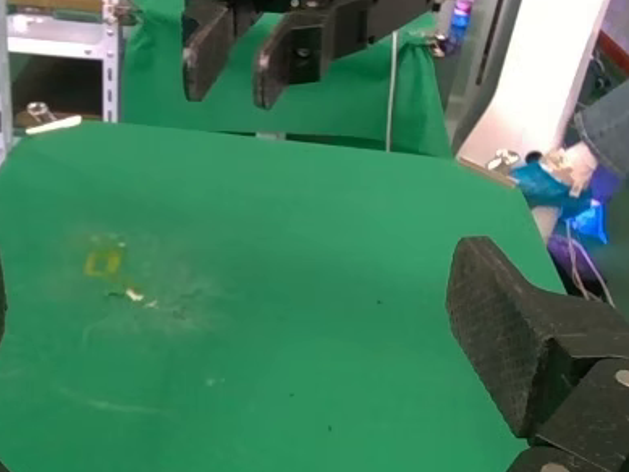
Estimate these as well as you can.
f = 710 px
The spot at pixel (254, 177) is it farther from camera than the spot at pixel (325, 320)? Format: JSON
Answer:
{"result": true}
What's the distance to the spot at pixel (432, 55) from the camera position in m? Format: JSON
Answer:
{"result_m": 1.23}
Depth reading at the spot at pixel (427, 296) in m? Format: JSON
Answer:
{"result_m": 0.64}
